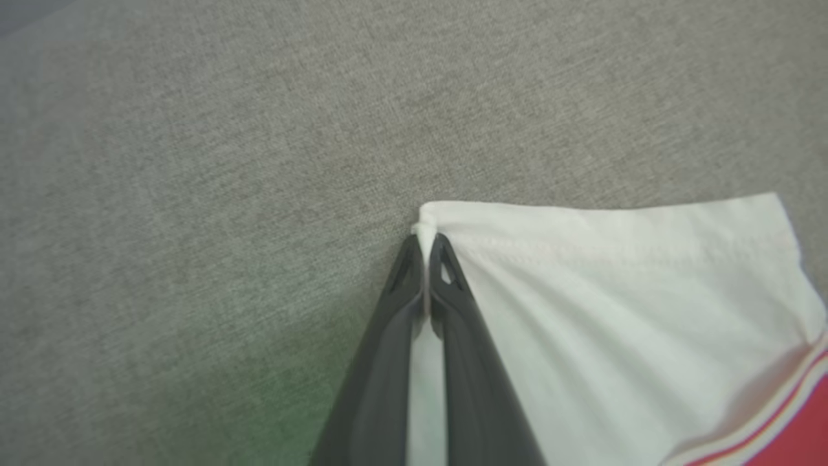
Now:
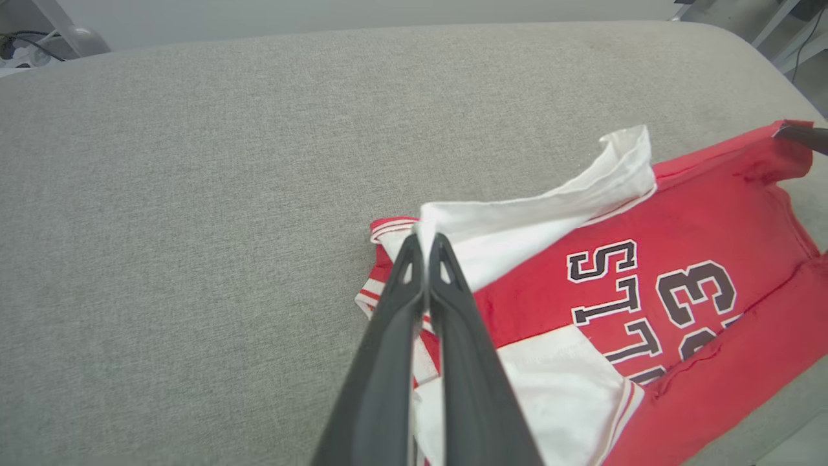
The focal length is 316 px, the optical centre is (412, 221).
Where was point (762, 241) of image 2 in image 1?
out of view
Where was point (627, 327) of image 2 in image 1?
out of view
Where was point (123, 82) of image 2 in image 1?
out of view
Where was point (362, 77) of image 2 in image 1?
[312, 178]
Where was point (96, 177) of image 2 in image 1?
out of view
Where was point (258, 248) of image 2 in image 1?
out of view
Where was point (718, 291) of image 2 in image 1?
out of view
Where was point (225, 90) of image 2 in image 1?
out of view
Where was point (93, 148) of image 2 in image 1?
out of view
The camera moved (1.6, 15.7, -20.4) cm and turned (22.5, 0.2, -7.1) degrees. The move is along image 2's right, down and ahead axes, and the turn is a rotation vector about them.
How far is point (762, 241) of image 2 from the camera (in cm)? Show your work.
In image 1: out of view, so can't triangulate
Depth by eye: about 28.1 cm
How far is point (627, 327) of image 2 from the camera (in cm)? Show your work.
In image 1: out of view, so can't triangulate
Depth by eye: about 22.9 cm
